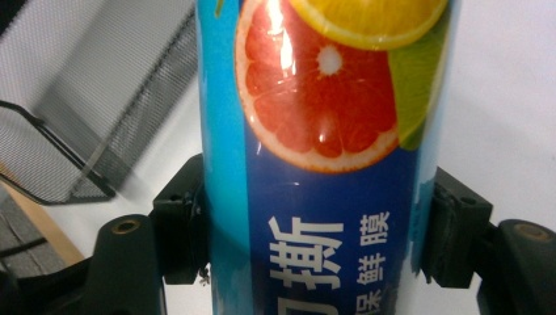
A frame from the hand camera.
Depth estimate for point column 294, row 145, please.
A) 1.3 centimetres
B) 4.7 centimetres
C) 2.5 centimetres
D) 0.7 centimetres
B
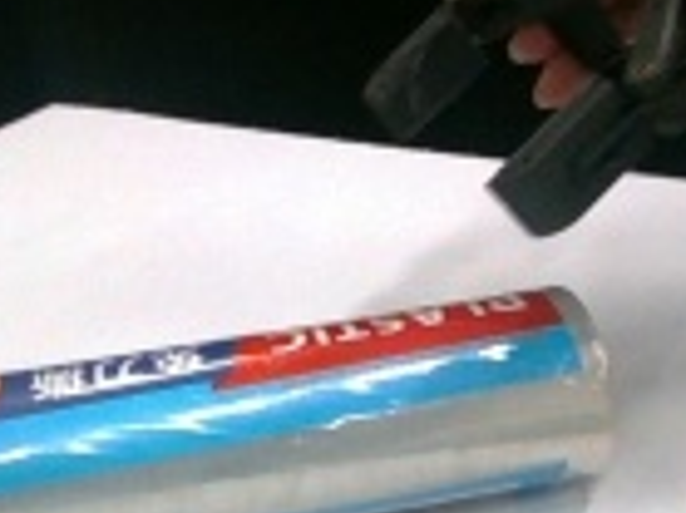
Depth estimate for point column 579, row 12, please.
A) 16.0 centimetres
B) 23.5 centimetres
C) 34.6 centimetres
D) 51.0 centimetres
C
